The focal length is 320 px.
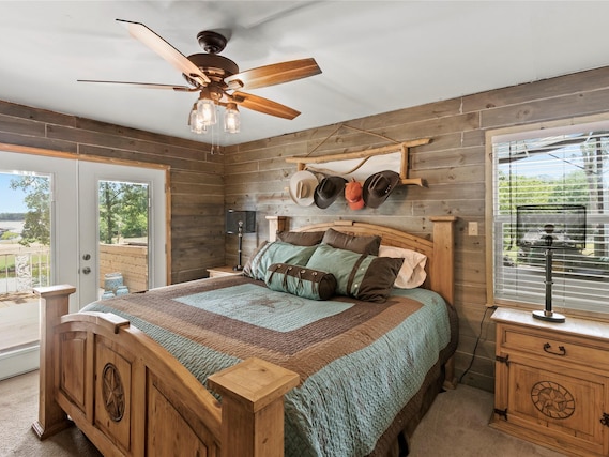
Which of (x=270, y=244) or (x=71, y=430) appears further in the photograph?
(x=270, y=244)

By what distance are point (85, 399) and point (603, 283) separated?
3269 millimetres

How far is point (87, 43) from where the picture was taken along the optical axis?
74.5 inches

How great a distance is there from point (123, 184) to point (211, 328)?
266 centimetres

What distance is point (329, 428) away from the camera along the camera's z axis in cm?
114

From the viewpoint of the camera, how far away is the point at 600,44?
178cm

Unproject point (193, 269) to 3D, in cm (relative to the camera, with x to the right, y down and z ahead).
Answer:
(-143, 52, 423)

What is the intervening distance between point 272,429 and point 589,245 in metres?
2.38

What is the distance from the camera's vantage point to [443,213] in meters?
2.67

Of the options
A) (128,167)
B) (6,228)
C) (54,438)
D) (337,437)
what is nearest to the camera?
(337,437)

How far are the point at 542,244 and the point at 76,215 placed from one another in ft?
13.0

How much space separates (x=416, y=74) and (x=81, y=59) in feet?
7.15

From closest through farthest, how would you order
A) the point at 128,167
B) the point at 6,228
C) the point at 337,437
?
the point at 337,437 < the point at 6,228 < the point at 128,167

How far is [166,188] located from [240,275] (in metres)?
1.61

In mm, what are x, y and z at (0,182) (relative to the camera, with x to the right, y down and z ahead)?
(-2605, -396, 2890)

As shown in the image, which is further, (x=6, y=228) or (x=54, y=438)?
(x=6, y=228)

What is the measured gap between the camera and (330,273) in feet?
7.77

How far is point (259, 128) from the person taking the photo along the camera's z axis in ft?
12.0

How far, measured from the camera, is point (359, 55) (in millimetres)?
1969

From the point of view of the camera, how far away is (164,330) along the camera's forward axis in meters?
1.66

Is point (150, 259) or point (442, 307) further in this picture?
point (150, 259)

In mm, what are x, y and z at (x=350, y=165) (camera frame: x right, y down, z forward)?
(468, -636, 3233)

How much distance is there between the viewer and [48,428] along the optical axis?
2069mm
